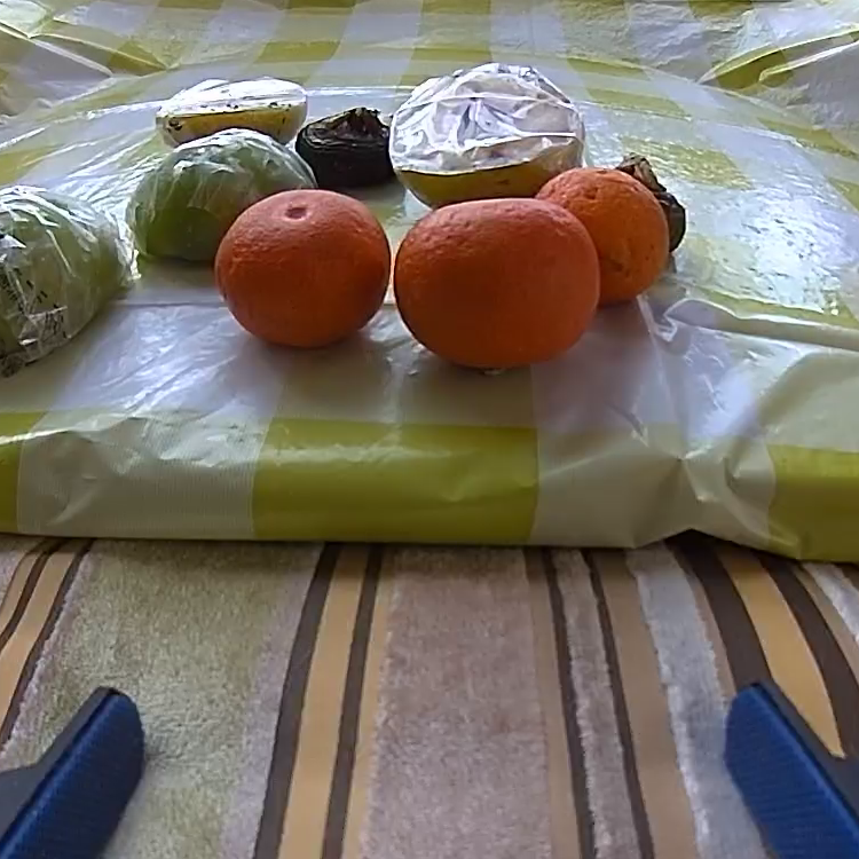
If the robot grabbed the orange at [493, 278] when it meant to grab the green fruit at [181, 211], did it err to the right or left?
right
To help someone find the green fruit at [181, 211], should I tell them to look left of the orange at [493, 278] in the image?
yes
